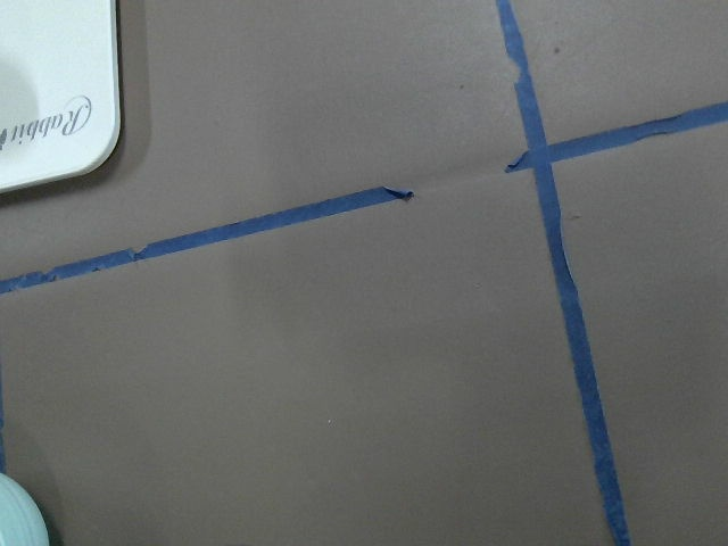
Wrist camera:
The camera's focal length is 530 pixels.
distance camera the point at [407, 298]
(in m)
Approximately 0.307 meters.
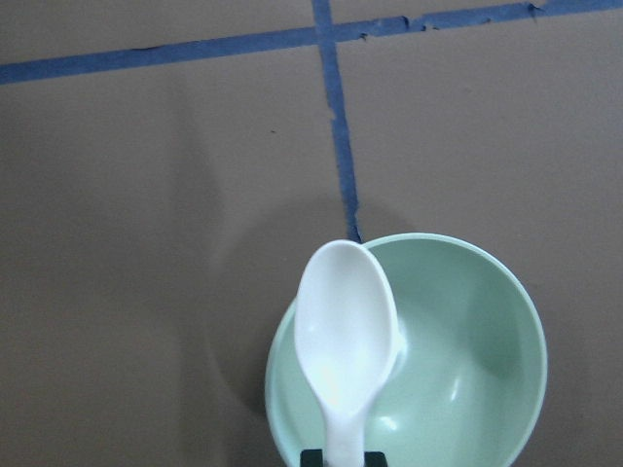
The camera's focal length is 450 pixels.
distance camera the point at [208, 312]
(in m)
Approximately 0.250 meters.
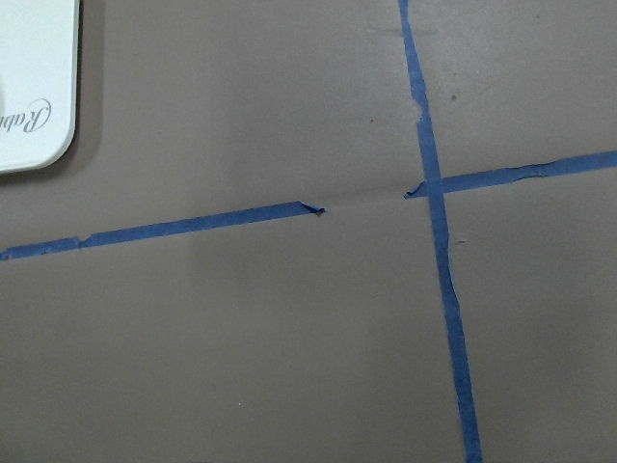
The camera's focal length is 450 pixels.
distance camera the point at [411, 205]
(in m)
Approximately 0.293 meters.
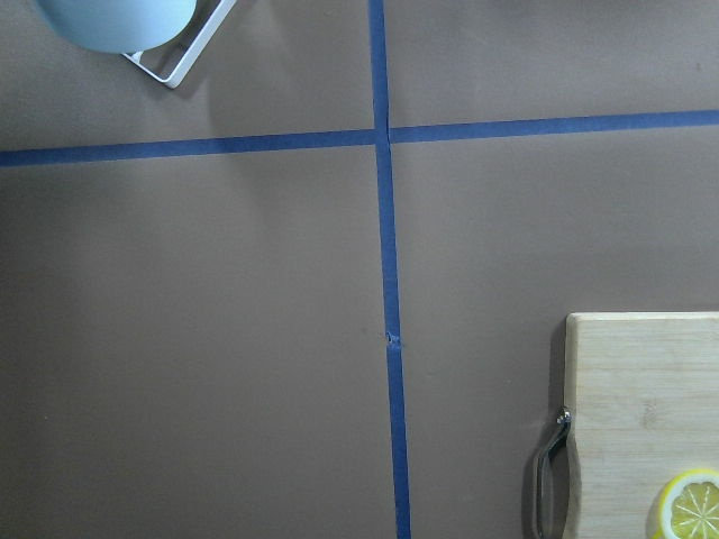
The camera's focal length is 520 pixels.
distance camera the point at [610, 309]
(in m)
Approximately 0.348 meters.
